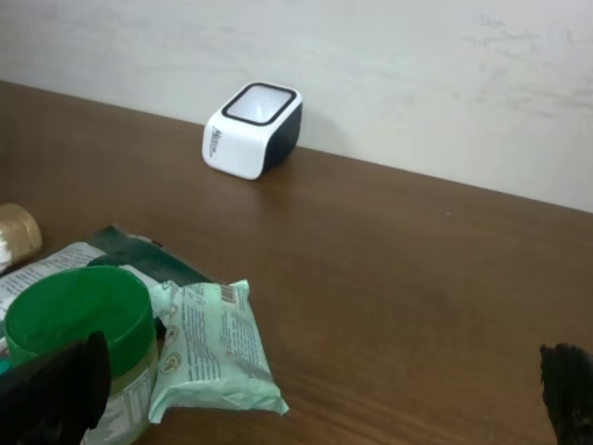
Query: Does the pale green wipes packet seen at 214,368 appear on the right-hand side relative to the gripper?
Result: nope
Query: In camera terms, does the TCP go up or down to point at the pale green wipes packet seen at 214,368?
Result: down
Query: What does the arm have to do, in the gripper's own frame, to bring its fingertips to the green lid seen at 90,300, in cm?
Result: left by 11.7 centimetres, down by 6.7 centimetres, forward by 11.1 centimetres
